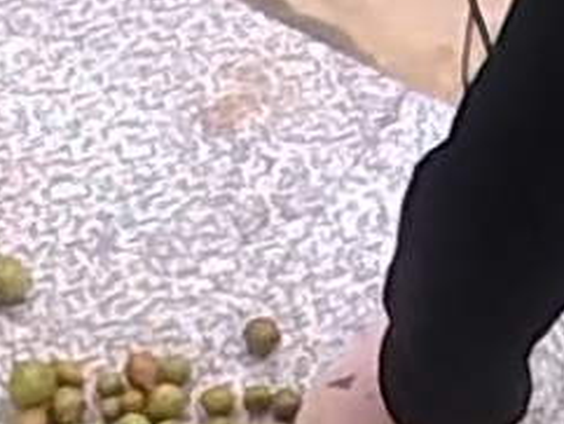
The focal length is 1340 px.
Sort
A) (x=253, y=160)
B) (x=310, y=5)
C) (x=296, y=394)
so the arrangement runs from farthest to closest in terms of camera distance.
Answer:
(x=310, y=5) → (x=253, y=160) → (x=296, y=394)

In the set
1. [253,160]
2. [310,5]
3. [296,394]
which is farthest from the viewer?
[310,5]

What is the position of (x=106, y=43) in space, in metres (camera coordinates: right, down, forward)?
(-0.175, -0.169, 1.356)

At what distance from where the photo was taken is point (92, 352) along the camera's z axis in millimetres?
1194

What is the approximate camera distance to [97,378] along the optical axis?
3.856 ft

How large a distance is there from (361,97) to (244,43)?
130 mm

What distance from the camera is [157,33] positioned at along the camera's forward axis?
1349 millimetres

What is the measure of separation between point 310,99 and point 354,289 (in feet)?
0.682

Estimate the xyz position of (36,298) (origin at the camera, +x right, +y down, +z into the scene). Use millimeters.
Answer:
(-215, 75, 1223)

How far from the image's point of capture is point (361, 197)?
1251 millimetres

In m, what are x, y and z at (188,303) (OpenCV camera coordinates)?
(-0.082, 0.080, 1.209)

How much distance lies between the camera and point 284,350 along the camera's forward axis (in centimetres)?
117.8

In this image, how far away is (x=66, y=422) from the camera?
1.147 metres

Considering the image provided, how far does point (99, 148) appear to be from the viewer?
1299mm

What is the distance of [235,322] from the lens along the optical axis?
1198 millimetres

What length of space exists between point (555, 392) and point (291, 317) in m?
0.239

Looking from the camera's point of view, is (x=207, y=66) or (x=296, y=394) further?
(x=207, y=66)

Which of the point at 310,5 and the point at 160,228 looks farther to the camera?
the point at 310,5

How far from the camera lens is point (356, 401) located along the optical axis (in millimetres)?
1083

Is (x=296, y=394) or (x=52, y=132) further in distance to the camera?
(x=52, y=132)

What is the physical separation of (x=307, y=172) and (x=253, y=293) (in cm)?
13.4

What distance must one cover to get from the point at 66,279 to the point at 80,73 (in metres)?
0.226

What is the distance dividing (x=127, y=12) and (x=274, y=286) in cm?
34.4
